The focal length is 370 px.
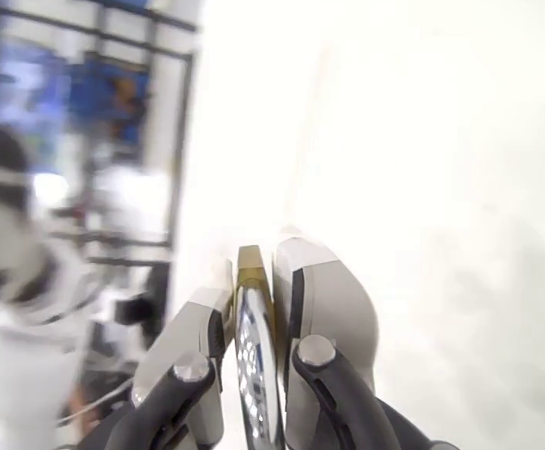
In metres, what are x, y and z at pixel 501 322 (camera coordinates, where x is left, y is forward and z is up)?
(-0.085, 0.135, -0.036)

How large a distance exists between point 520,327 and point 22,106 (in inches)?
176.18

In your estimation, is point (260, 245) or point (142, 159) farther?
point (142, 159)

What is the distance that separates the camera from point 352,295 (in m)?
0.10

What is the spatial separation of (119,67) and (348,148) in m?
4.40

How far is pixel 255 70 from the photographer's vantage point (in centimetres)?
36.7

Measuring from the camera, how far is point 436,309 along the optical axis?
16.0 cm

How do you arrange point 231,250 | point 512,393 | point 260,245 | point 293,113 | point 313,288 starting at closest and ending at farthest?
point 313,288
point 512,393
point 293,113
point 260,245
point 231,250

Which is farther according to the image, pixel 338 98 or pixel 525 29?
pixel 338 98

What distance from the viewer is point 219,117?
0.45 meters

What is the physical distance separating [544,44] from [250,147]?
9.97 inches

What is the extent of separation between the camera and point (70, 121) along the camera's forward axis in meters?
3.80

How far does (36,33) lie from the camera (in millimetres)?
3637

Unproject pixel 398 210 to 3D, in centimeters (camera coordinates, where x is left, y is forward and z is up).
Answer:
(-6.2, 18.8, 0.7)

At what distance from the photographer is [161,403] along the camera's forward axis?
0.237 feet

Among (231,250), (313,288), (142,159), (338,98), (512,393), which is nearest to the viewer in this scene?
(313,288)

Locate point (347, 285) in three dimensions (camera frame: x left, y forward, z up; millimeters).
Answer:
(-19, 96, -16)

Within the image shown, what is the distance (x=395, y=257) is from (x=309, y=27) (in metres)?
0.19

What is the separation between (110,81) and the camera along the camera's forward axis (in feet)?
12.98

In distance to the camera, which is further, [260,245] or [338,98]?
[260,245]

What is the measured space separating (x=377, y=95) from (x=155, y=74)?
4.43 metres

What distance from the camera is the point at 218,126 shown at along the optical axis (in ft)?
1.48

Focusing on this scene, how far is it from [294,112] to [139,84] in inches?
170.35
